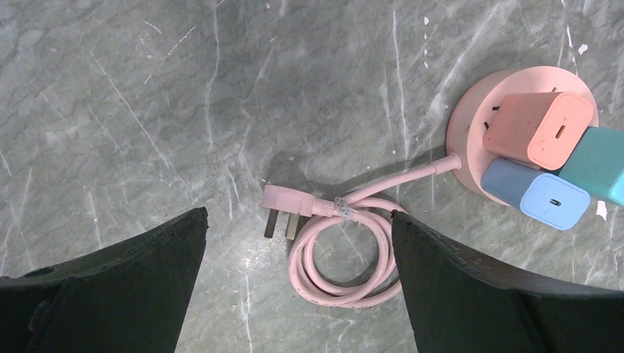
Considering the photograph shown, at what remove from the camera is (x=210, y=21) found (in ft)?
0.689

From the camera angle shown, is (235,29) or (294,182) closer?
(235,29)

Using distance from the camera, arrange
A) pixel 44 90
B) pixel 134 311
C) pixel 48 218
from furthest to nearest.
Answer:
1. pixel 48 218
2. pixel 44 90
3. pixel 134 311

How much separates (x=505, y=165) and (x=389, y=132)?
0.264 ft

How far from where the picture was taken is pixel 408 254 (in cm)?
12.4

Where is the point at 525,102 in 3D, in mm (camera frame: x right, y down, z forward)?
(132, -47, 194)

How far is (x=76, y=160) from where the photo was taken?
22.2 centimetres

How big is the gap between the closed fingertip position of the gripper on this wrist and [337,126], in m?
0.106

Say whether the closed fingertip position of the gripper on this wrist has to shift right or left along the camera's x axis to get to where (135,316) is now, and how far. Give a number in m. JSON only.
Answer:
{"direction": "left", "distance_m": 0.044}

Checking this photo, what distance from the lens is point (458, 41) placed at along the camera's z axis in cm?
23.0

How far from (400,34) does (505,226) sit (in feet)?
0.603

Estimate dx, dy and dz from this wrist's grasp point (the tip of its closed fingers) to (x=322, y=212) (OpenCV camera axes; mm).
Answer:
(14, 7, 74)

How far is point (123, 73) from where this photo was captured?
0.212 meters

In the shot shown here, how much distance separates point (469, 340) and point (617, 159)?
0.604ft

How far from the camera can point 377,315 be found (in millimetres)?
280

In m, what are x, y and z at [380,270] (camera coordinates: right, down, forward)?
(0.055, 0.074, 0.255)

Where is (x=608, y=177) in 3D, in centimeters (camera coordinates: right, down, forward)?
(17.4, -0.1, 18.4)

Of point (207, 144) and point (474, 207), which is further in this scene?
point (474, 207)

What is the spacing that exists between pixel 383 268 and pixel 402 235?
135mm

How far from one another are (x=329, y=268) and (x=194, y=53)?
192mm

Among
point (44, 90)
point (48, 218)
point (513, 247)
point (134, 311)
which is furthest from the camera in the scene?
point (513, 247)

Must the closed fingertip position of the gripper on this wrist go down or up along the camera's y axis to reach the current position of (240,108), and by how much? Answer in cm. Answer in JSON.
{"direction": "up", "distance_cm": 6.7}

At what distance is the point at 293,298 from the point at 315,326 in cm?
3.5

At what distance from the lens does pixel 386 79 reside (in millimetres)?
231

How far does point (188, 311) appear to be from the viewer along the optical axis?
0.852 ft

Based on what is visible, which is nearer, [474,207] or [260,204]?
[260,204]

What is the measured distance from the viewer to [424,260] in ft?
0.347
